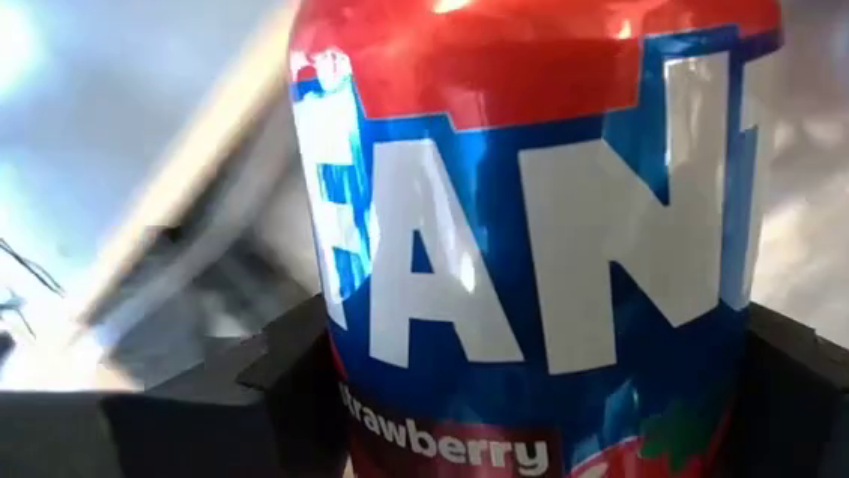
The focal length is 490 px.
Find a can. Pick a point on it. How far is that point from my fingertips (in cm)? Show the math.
Where the fingertips would meet: pixel (529, 297), depth ≈ 11.0 cm
Can: pixel (526, 69), depth ≈ 4.9 cm
Ahead = object depth - fingertip depth = 4.9 - 11.0 = -6.1 cm
Right of the fingertips ≈ -0.6 cm
Down from the fingertips ≈ -3.3 cm
Straight-line distance = sqrt(ahead^2 + right^2 + down^2) = sqrt((-6.1)^2 + (-0.6)^2 + (-3.3)^2) = 7.0 cm
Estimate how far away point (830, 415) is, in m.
0.06
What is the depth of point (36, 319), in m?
0.22
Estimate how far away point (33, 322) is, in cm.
21.9
